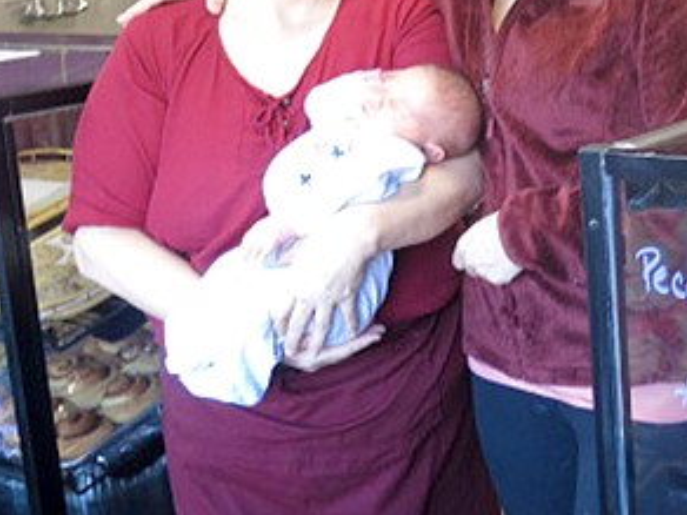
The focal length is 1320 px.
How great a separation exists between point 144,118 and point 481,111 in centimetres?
41

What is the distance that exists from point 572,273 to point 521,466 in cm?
30

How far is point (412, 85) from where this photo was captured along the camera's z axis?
157 centimetres

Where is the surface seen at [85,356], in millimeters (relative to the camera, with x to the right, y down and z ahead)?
(-403, 155, 2138)

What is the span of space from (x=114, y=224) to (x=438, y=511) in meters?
0.58

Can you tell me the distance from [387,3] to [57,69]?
57 centimetres

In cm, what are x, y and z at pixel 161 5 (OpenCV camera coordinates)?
(-23, -33, 172)

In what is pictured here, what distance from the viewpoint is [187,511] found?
1.81m

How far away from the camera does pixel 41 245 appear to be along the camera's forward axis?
1984 millimetres

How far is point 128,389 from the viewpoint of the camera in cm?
218

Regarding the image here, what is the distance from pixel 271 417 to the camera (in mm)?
1691

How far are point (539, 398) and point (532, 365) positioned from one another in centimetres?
5

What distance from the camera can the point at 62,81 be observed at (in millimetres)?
1848

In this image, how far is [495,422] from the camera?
168cm

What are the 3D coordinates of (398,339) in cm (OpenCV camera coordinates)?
(7, 11, 172)

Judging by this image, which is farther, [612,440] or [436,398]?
[436,398]

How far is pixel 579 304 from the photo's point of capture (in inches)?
60.5

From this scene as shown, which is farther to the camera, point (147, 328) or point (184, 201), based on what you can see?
point (147, 328)

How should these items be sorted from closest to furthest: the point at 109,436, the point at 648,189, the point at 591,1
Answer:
the point at 648,189 → the point at 591,1 → the point at 109,436

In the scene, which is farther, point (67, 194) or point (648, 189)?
point (67, 194)

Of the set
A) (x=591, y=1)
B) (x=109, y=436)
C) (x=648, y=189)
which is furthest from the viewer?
(x=109, y=436)

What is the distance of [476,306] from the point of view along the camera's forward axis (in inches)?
65.8

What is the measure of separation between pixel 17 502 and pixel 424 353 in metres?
0.82
